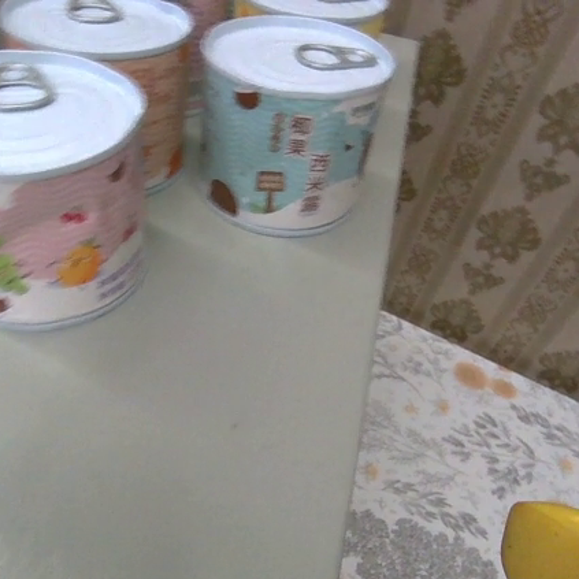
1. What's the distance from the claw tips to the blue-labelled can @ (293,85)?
Around 15.8 cm, I'd say.
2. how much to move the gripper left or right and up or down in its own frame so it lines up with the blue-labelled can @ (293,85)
The in-plane displacement from the gripper axis to the blue-labelled can @ (293,85) amounts to 2.2 cm right and 7.0 cm up.
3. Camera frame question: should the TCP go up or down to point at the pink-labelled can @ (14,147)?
It has to go up to point at the pink-labelled can @ (14,147).
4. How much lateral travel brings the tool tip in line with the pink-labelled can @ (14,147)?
Approximately 6.2 cm left.
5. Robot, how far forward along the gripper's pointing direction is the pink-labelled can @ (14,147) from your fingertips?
8.7 cm from the fingertips.
